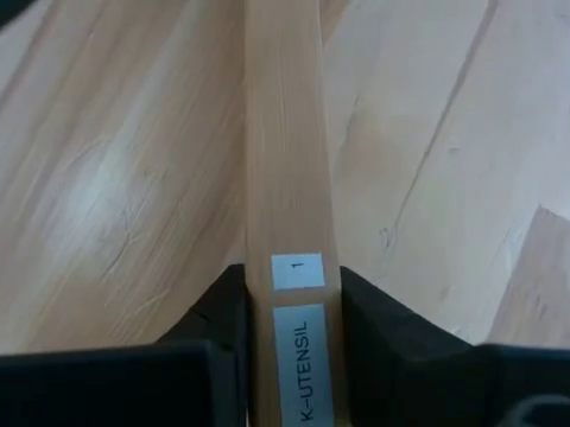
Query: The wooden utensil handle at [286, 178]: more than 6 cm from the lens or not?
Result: Yes
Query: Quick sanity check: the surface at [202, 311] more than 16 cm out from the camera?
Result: No
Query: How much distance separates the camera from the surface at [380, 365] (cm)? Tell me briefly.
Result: It's about 7.0 cm away.
